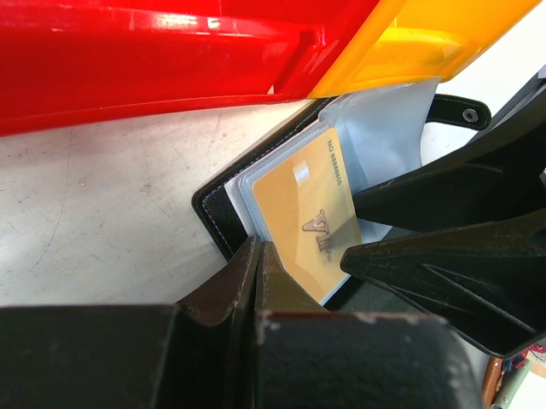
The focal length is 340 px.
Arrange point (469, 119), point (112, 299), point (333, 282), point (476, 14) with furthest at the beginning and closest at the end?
point (469, 119) → point (333, 282) → point (476, 14) → point (112, 299)

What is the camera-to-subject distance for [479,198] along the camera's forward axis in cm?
17.0

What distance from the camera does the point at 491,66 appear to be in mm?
312

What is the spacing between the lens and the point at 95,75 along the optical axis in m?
0.07

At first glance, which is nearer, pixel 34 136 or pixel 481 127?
pixel 34 136

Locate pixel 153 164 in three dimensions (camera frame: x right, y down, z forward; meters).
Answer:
(-0.041, -0.016, 0.118)

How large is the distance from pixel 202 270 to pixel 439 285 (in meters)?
0.10

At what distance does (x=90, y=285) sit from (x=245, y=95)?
0.08 metres

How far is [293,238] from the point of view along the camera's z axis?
0.16 metres

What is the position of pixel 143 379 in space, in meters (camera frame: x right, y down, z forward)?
(-0.011, 0.015, 0.029)

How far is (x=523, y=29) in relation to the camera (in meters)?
0.35

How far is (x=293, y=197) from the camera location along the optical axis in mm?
153

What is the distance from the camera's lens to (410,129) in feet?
0.63

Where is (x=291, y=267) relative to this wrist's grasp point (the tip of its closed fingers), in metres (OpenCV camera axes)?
(0.015, 0.011, 0.013)

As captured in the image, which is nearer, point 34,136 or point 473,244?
point 34,136

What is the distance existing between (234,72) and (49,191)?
0.07 m

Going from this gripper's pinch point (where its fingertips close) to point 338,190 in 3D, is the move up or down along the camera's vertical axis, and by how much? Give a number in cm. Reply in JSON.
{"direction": "up", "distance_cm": 2.6}

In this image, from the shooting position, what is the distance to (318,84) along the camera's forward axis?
0.11 m

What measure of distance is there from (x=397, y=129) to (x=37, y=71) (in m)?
0.18

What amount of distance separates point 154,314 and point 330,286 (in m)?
0.16

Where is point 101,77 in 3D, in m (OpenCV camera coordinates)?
(-0.034, -0.027, 0.067)

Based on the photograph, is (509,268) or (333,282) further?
(333,282)

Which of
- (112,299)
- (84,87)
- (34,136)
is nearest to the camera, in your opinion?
(84,87)

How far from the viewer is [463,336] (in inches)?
5.90

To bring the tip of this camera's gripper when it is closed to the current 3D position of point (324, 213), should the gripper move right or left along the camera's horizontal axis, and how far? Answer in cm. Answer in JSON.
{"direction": "right", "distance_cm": 3.2}

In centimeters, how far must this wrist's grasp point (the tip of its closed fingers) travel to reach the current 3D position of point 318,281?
4.6
